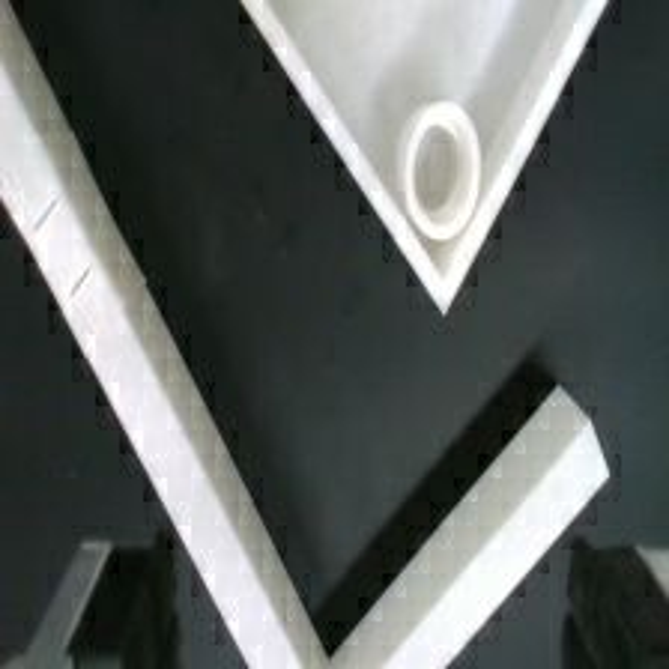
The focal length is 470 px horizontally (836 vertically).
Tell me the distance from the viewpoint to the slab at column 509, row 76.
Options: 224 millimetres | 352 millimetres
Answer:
224 millimetres
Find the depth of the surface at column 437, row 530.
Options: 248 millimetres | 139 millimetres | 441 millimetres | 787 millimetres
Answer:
248 millimetres
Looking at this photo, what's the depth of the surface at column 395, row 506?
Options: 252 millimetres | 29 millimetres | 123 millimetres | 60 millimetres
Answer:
252 millimetres
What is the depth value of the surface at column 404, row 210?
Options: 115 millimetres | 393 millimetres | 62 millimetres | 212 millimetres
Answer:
212 millimetres
